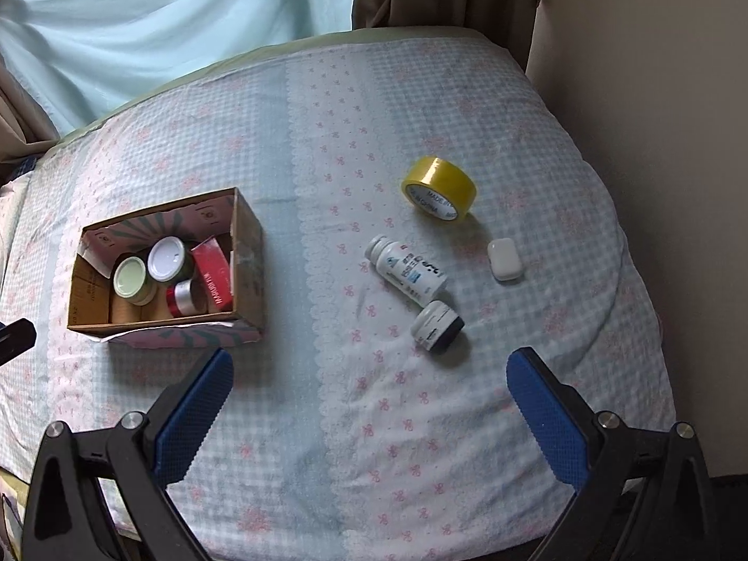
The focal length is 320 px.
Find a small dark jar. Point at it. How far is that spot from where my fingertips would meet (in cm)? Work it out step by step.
Where the fingertips would meet: at (371, 348), depth ≈ 12.9 cm
Small dark jar: at (437, 326), depth ≈ 35.3 cm
Forward = object depth - fingertip depth = 35.3 - 12.9 = 22.4 cm
Right of the fingertips ≈ 7.6 cm
Down from the fingertips ≈ 3.9 cm
Distance = sqrt(forward^2 + right^2 + down^2) = sqrt(22.4^2 + 7.6^2 + 3.9^2) = 24.0 cm
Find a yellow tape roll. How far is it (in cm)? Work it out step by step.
Position in the image: (439, 189)
Opposite edges: (410, 169), (469, 209)
Apparent span = sqrt((469 - 410)^2 + (209 - 169)^2) = 71 px
Actual span ≈ 9.1 cm
Depth = focal length * actual span / apparent span = 320 * 9.1 / 71 = 41.0 cm
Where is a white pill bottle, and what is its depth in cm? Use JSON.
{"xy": [406, 270], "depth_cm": 38.6}
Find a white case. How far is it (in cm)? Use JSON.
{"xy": [506, 259], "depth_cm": 41.1}
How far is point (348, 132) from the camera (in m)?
0.528
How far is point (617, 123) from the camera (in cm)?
51.6
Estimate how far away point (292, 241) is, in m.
0.459
